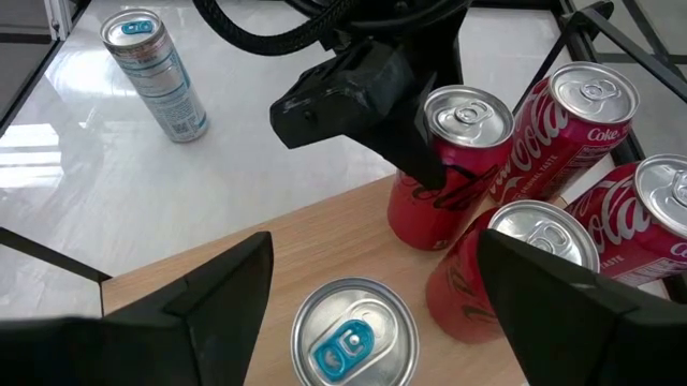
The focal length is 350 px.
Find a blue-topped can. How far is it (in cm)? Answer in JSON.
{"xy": [354, 333], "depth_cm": 14.1}
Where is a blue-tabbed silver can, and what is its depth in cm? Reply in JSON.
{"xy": [134, 35], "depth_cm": 30.0}
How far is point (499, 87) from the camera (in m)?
0.46
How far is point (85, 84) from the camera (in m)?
0.45
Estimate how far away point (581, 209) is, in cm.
22.4
